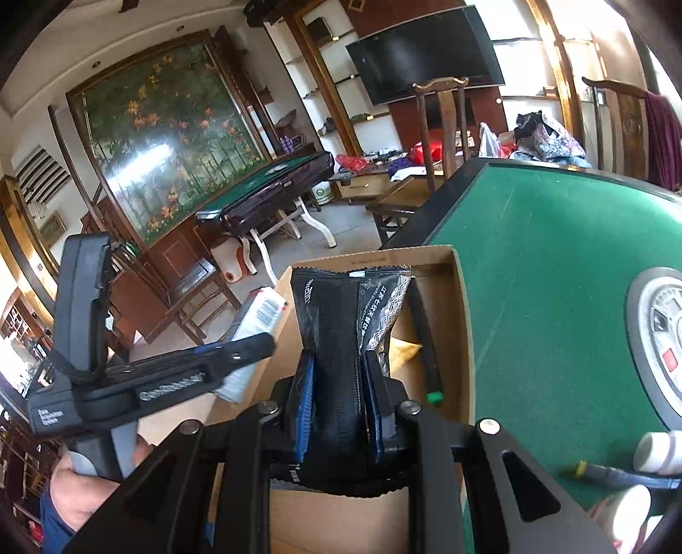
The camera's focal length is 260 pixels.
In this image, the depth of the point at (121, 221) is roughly 1.89 metres.
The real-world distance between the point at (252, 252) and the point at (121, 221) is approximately 1.48 metres.
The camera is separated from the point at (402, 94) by 1.77 metres.
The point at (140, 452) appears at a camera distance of 0.10 metres.
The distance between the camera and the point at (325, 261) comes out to 0.31 metres.
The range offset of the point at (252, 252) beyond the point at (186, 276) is 0.64 metres.
